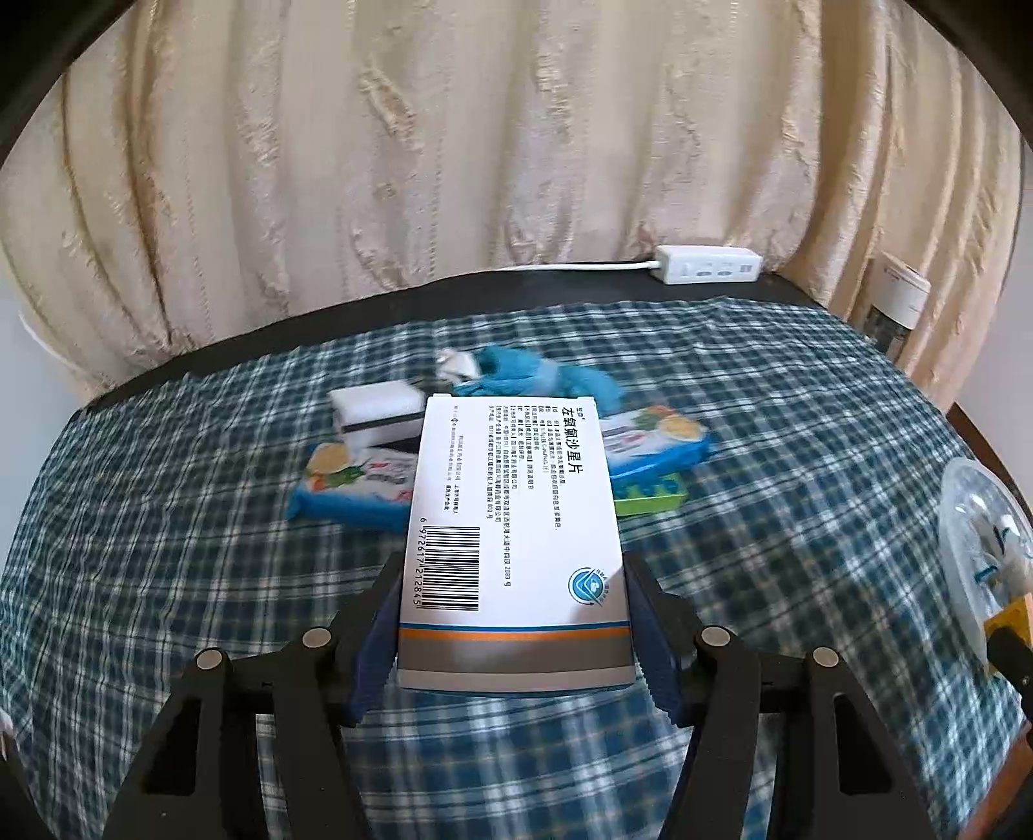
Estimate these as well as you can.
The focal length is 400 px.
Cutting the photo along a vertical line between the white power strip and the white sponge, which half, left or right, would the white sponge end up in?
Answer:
Left
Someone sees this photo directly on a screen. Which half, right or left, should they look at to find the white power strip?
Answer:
Right
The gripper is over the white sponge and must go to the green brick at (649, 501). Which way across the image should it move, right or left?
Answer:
Right
